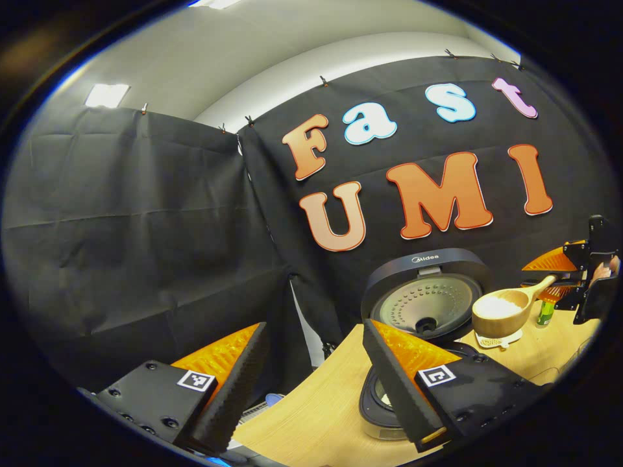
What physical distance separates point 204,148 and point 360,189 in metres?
0.810

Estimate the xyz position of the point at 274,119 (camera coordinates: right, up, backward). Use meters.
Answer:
(-0.212, 0.755, -1.018)

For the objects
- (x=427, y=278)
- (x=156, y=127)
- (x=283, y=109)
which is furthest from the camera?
(x=283, y=109)

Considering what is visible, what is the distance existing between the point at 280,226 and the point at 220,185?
39.2 centimetres

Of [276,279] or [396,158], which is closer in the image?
[396,158]

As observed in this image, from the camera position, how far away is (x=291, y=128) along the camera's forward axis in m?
0.963

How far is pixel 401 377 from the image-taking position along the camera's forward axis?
0.214 feet

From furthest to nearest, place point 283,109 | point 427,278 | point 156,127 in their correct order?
point 283,109 → point 156,127 → point 427,278

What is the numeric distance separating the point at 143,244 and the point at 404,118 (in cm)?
110.3

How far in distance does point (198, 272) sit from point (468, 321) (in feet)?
2.723

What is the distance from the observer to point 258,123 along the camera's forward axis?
1085 millimetres

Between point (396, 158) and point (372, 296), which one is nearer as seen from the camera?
point (372, 296)

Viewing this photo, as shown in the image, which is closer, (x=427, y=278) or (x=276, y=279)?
(x=427, y=278)

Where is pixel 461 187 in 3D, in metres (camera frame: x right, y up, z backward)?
(0.527, 0.185, -0.572)

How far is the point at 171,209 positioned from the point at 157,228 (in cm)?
11.2

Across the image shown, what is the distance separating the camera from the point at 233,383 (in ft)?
0.206

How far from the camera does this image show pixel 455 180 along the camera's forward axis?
22.82 inches

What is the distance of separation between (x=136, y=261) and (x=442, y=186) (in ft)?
3.533

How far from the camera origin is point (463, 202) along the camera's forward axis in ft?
1.901

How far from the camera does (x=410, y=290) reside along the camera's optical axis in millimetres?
290

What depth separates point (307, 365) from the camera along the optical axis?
3.605 ft

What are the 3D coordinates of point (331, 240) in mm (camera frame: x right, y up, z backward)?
(91, -39, -946)

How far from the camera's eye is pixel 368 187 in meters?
0.786
